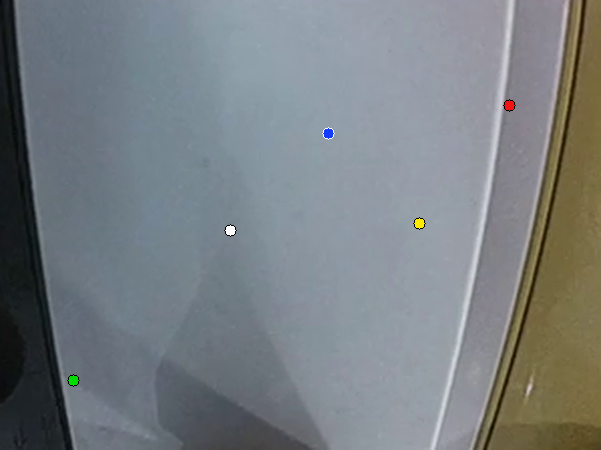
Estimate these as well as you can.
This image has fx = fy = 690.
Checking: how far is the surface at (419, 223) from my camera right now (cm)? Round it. 10 centimeters
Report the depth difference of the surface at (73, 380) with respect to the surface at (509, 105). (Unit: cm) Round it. 3 centimeters
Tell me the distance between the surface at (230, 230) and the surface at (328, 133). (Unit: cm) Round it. 2 centimeters
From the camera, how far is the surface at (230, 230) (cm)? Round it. 10 centimeters
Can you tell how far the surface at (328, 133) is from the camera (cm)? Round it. 9 centimeters
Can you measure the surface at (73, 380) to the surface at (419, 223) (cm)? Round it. 7 centimeters
